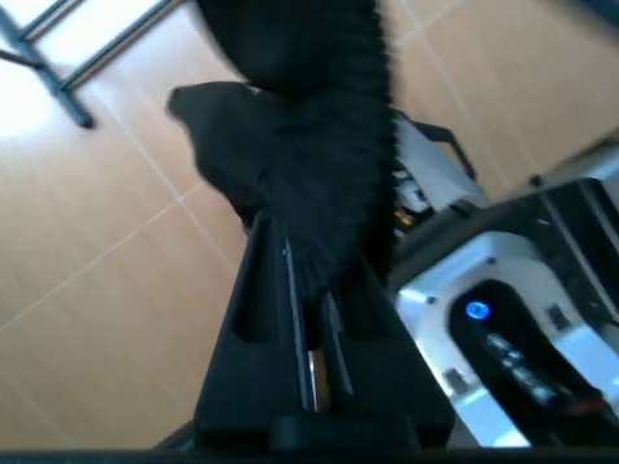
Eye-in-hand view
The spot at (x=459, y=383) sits 396 millimetres from the camera.
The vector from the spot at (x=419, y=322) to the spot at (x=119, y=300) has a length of 1111 millimetres.
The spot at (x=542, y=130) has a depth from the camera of 1298 millimetres.
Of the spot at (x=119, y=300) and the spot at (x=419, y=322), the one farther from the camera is the spot at (x=119, y=300).
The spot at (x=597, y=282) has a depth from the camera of 388 millimetres.
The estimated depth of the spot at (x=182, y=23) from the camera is 1094 millimetres.
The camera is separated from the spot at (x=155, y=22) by 1083 millimetres.
